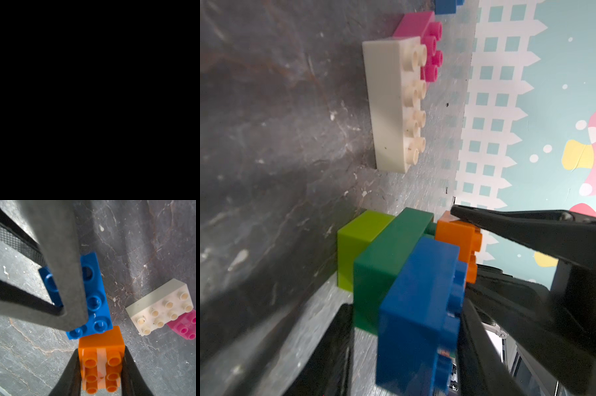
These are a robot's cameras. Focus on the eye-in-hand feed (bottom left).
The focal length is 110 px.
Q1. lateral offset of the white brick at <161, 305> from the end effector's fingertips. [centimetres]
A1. 6.7cm to the right

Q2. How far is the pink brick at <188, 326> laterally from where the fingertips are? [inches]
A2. 4.3in to the right

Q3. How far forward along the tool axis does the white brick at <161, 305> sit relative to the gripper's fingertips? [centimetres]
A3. 3.9cm

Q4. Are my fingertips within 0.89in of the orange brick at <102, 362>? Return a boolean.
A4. true

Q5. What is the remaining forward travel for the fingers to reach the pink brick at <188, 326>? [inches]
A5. 1.6in

